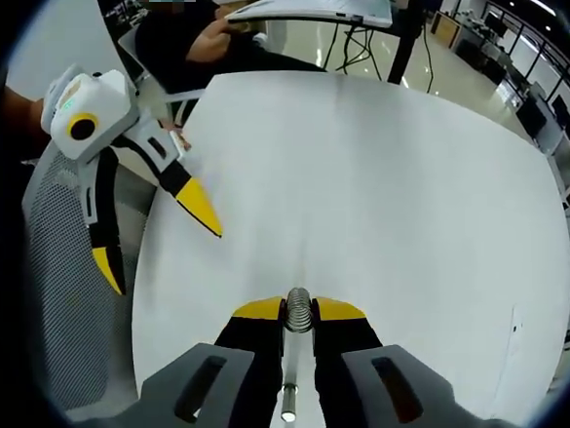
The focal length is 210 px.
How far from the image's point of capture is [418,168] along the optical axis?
240mm

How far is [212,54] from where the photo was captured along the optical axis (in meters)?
0.526

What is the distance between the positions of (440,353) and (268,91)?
0.464 m

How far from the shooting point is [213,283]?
201mm

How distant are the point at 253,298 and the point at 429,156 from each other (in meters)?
0.305

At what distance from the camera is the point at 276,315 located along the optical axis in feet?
0.297

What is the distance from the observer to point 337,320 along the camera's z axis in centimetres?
8.3

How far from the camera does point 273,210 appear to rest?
229mm

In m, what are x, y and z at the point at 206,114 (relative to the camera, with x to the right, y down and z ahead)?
(-0.133, -0.165, 0.300)

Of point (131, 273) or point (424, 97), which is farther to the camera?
point (424, 97)

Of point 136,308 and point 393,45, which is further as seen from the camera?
point 393,45

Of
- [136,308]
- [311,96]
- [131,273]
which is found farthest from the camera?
[311,96]

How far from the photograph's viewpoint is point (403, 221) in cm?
21.4

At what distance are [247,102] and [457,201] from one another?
35.9 cm

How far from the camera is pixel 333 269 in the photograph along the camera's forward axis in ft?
0.659

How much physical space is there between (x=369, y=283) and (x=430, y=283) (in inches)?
3.11

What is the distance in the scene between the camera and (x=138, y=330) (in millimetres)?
178

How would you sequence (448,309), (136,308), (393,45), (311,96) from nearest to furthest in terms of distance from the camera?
1. (448,309)
2. (136,308)
3. (311,96)
4. (393,45)

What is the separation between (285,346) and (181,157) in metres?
0.197

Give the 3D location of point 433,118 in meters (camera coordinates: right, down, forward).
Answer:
(0.271, -0.175, 0.278)

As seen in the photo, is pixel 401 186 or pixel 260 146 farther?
pixel 260 146

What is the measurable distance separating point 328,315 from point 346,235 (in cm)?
13.5

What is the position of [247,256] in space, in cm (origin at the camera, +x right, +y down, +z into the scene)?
(-3.9, 4.5, 21.0)
